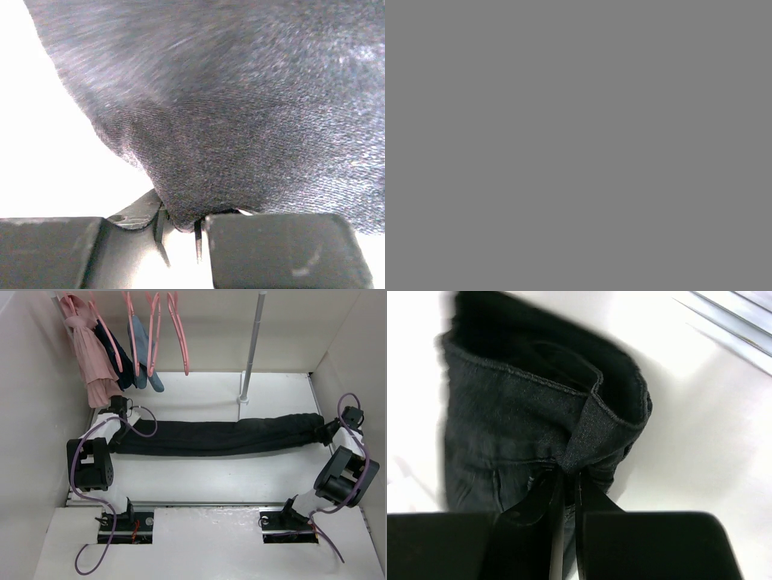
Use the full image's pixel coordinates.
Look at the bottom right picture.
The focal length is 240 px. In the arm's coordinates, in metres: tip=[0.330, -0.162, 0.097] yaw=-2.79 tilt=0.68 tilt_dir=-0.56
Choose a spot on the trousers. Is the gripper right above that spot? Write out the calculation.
Trousers: at (507, 411)
Spot straight below the gripper: (610, 434)
Gap right in the picture ≈ -0.048 m
Gap up in the picture ≈ 0.031 m
Picture right, in the arm's axes = (cos(yaw), sin(yaw)) = (cos(-2.79), sin(-2.79)) = (-0.939, -0.344)
Picture up, in the arm's axes = (-sin(yaw), cos(yaw)) = (0.344, -0.939)
Move = gap right * picture right + gap up * picture up = -0.048 * (-0.939, -0.344) + 0.031 * (0.344, -0.939) = (0.056, -0.013) m
Goal = tip + move = (0.330, -0.162) + (0.056, -0.013) = (0.386, -0.175) m
Length of the move = sqrt(0.056^2 + (-0.013)^2) = 0.057 m
Lined up (within 0.02 m)? 0.057 >= 0.02, so no
